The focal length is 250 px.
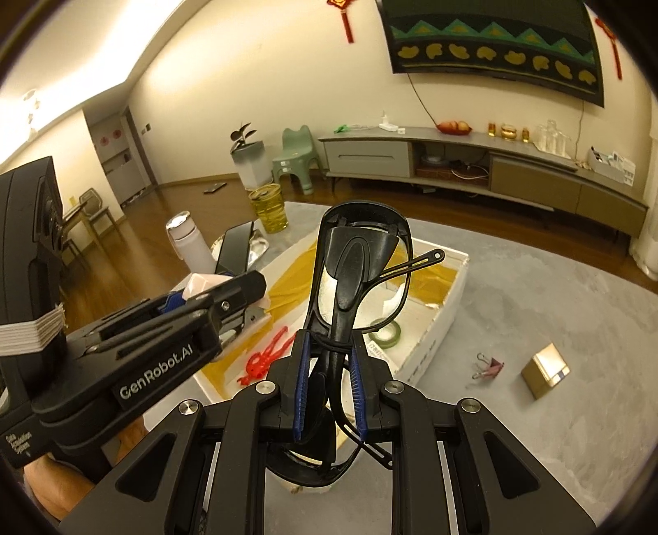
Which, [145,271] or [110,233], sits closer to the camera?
[145,271]

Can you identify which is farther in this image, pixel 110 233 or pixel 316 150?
pixel 110 233

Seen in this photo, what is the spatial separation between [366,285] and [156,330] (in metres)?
0.091

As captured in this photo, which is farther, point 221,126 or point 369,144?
point 221,126

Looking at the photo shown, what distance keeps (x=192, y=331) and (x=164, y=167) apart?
510.3 centimetres

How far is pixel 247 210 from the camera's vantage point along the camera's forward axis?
2.043 meters

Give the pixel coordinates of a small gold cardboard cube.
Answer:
[545,371]

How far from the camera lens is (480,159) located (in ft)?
4.381

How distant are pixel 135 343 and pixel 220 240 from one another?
591mm

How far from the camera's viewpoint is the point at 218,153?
2.754m

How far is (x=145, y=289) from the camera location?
1.507 m

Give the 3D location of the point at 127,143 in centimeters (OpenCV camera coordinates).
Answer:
(-421.6, -274.3, 364.0)

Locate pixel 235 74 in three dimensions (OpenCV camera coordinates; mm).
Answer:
(-888, -1959, 1829)

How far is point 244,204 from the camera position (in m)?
2.178

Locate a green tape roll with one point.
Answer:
(387, 336)

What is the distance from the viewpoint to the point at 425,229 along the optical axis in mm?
537

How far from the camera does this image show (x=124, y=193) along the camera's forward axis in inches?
151.39

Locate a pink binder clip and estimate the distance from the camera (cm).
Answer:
[490,366], 25.1 cm

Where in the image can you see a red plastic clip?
[263,358]

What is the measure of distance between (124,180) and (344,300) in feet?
19.332

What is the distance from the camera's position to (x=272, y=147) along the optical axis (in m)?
2.263
